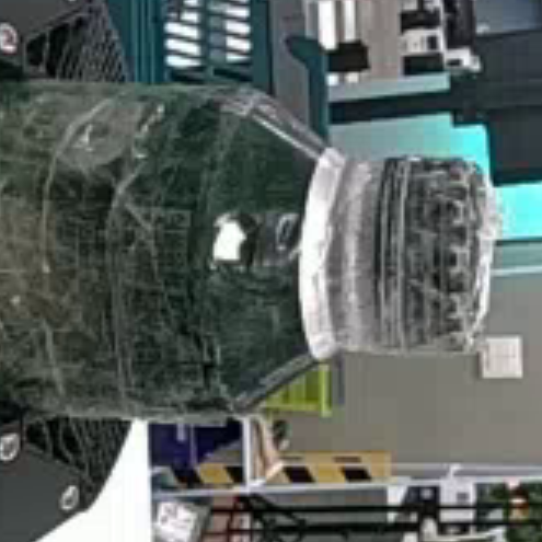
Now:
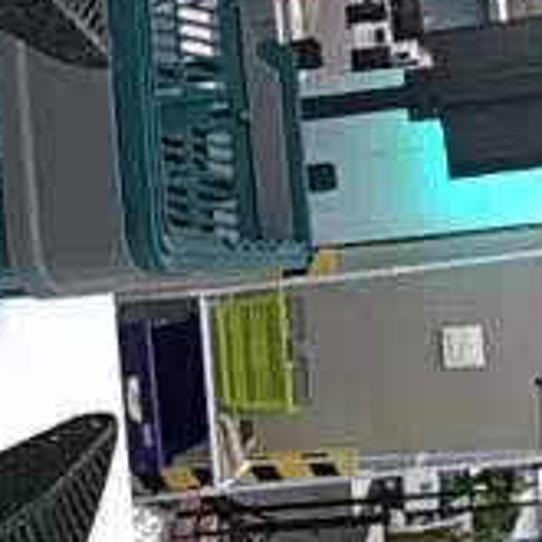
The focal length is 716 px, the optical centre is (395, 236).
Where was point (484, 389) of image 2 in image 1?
[521, 402]
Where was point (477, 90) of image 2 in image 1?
[527, 96]
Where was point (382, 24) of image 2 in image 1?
[435, 31]
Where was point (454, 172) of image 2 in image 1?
[497, 179]
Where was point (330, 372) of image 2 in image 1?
[366, 377]
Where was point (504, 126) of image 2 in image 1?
out of view
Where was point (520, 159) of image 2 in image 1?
out of view
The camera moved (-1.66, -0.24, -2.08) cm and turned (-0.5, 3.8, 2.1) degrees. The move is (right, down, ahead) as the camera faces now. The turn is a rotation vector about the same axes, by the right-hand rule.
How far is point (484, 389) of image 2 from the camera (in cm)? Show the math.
In image 1: (521, 402)
Lens distortion: small
Corrected for the turn = (521, 402) rotated by (0.5, -3.8, -2.1) degrees = (478, 390)
Shift in x = 478 - 484 = -6 px, too small to triangulate
Estimated depth ~ 220.7 cm
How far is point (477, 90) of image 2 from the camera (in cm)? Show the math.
In image 1: (527, 96)
Lens distortion: small
Corrected for the turn = (527, 96) rotated by (0.5, -3.8, -2.1) degrees = (473, 87)
Shift in x = 473 - 477 = -4 px, too small to triangulate
Estimated depth ~ 148.8 cm
